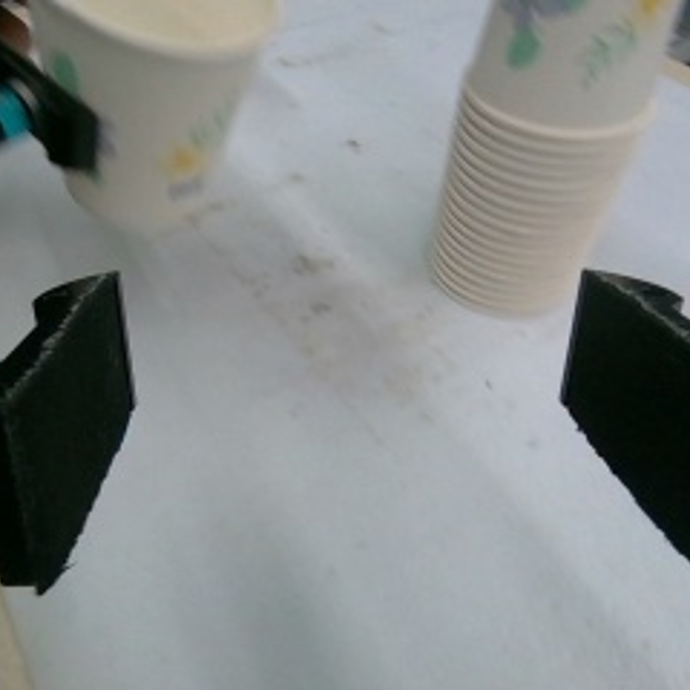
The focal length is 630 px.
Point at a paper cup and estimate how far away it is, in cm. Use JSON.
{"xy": [567, 61], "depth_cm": 20.7}
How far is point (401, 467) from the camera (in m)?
0.239
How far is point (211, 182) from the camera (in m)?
0.362
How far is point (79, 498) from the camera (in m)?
0.086
